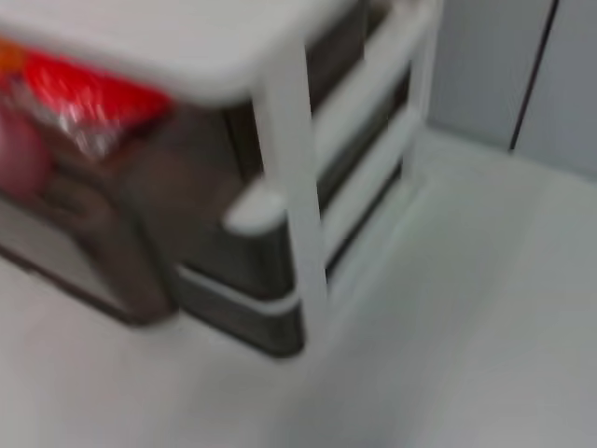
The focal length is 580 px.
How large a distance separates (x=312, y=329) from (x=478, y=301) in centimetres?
15.9

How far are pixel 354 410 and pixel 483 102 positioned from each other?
0.997 feet

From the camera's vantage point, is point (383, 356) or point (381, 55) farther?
point (383, 356)

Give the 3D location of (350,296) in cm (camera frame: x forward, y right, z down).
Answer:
(48.3, 5.6, 6.5)

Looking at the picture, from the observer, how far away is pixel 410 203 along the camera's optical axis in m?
0.533

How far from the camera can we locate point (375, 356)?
0.463 m

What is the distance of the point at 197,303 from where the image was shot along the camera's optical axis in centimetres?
39.2

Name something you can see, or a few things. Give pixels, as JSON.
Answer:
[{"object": "peach", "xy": [15, 154]}, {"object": "drawer", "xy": [121, 224]}]

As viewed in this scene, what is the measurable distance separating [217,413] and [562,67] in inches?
15.37

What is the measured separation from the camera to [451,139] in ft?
1.878

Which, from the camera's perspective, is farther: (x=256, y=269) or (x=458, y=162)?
(x=458, y=162)

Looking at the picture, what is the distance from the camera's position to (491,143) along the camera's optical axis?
0.567 meters

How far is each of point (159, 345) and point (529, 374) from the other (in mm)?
292

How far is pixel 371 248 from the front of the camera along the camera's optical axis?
49.0 cm

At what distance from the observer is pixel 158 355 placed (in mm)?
467

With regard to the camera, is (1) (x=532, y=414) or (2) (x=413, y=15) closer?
(2) (x=413, y=15)

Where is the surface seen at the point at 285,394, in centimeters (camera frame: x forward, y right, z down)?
(44.7, 0.2, 13.5)

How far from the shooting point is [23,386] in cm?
45.6
